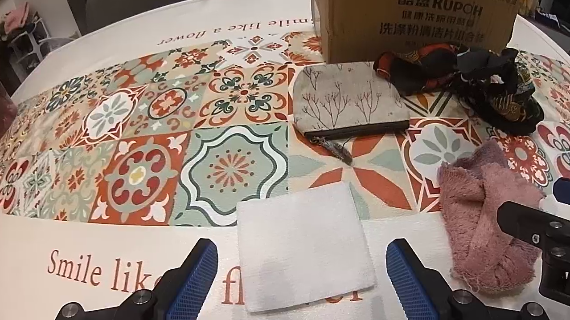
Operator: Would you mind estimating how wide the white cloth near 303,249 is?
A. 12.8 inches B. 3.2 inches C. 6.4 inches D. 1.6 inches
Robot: B
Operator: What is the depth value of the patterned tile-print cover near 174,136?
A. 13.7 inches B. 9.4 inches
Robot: B
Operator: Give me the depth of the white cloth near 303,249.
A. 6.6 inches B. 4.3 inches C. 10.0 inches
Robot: A
